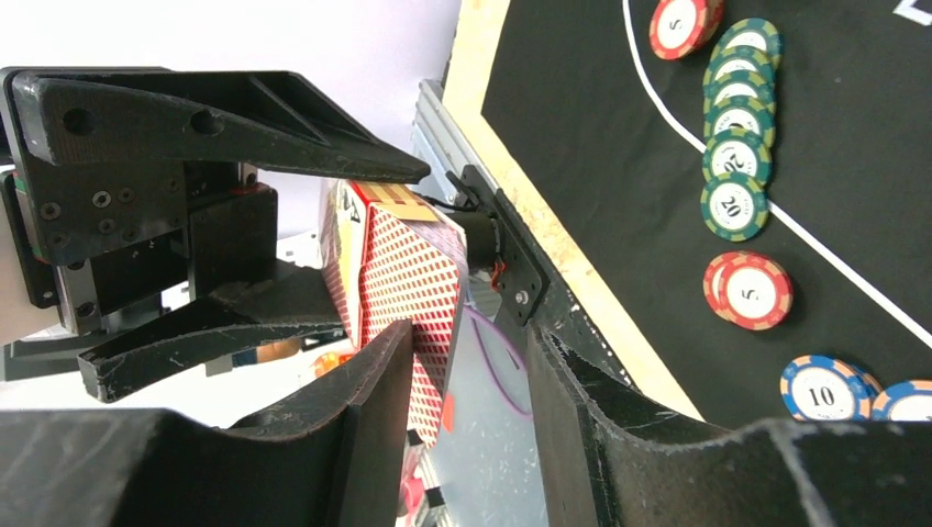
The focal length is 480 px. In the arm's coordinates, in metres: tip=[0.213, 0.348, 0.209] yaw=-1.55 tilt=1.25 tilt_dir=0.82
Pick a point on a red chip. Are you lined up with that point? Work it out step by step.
Red chip: pixel (755, 288)
Spot straight below the gripper: (833, 309)
Offset right in the picture ≈ -0.030 m
Offset up in the picture ≈ 0.009 m
Picture right, in the arm's axes = (cos(yaw), sin(yaw)) = (cos(-1.55), sin(-1.55)) = (0.021, -1.000)
Picture up, in the arm's axes = (-sin(yaw), cos(yaw)) = (1.000, 0.021)
Move = offset right × picture right + offset up × picture up = -0.030 × (0.021, -1.000) + 0.009 × (1.000, 0.021) = (0.008, 0.030) m
New position = tip + move = (0.213, 0.348) + (0.008, 0.030) = (0.221, 0.378) m
Distance to move = √(0.008² + 0.030²) = 0.031 m
Lined up (within 0.02 m)? 0.031 ≥ 0.02, so no
